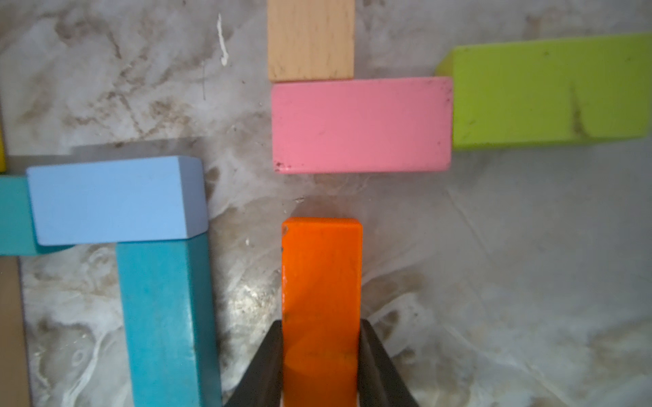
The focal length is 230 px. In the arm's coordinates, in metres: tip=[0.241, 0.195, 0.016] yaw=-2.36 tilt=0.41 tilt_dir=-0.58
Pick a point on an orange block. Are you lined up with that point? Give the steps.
Orange block: pixel (321, 282)
Spot straight below the gripper: (322, 332)
Error right in the picture ≈ 0.001 m
Error up in the picture ≈ 0.025 m
Picture right, in the arm's axes = (cos(yaw), sin(yaw)) = (cos(-2.36), sin(-2.36)) = (-0.710, -0.704)
Picture up, in the arm's axes = (-sin(yaw), cos(yaw)) = (0.704, -0.710)
Move = error right · picture right + error up · picture up = 0.001 · (-0.710, -0.704) + 0.025 · (0.704, -0.710) = (0.017, -0.018) m
New position = tip + move = (0.241, 0.195) + (0.017, -0.018) = (0.258, 0.177) m
Length of the move = √(0.017² + (-0.018)²) = 0.025 m
Lined up (within 0.02 m)? 0.025 ≥ 0.02, so no
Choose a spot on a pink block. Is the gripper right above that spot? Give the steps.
Pink block: pixel (361, 124)
Spot straight below the gripper: (322, 332)
Error right in the picture ≈ 0.013 m
Error up in the picture ≈ 0.076 m
Picture right, in the arm's axes = (cos(yaw), sin(yaw)) = (cos(-2.36), sin(-2.36)) = (-0.710, -0.704)
Picture up, in the arm's axes = (-sin(yaw), cos(yaw)) = (0.704, -0.710)
Move = error right · picture right + error up · picture up = 0.013 · (-0.710, -0.704) + 0.076 · (0.704, -0.710) = (0.044, -0.063) m
New position = tip + move = (0.241, 0.195) + (0.044, -0.063) = (0.285, 0.132) m
Length of the move = √(0.044² + (-0.063)²) = 0.077 m
Lined up (within 0.02 m)? 0.077 ≥ 0.02, so no
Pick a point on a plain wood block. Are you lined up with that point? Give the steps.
Plain wood block: pixel (310, 38)
Spot straight below the gripper: (322, 332)
Error right in the picture ≈ -0.004 m
Error up in the picture ≈ 0.103 m
Picture right, in the arm's axes = (cos(yaw), sin(yaw)) = (cos(-2.36), sin(-2.36)) = (-0.710, -0.704)
Picture up, in the arm's axes = (-sin(yaw), cos(yaw)) = (0.704, -0.710)
Move = error right · picture right + error up · picture up = -0.004 · (-0.710, -0.704) + 0.103 · (0.704, -0.710) = (0.075, -0.070) m
New position = tip + move = (0.241, 0.195) + (0.075, -0.070) = (0.316, 0.125) m
Length of the move = √(0.075² + (-0.070)²) = 0.103 m
Lined up (within 0.02 m)? 0.103 ≥ 0.02, so no
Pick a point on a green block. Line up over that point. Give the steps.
Green block: pixel (550, 92)
Spot straight below the gripper: (322, 332)
Error right in the picture ≈ 0.073 m
Error up in the picture ≈ 0.085 m
Picture right, in the arm's axes = (cos(yaw), sin(yaw)) = (cos(-2.36), sin(-2.36)) = (-0.710, -0.704)
Picture up, in the arm's axes = (-sin(yaw), cos(yaw)) = (0.704, -0.710)
Move = error right · picture right + error up · picture up = 0.073 · (-0.710, -0.704) + 0.085 · (0.704, -0.710) = (0.008, -0.112) m
New position = tip + move = (0.241, 0.195) + (0.008, -0.112) = (0.249, 0.083) m
Length of the move = √(0.008² + (-0.112)²) = 0.112 m
Lined up before the move (within 0.02 m)? 0.112 ≥ 0.02, so no
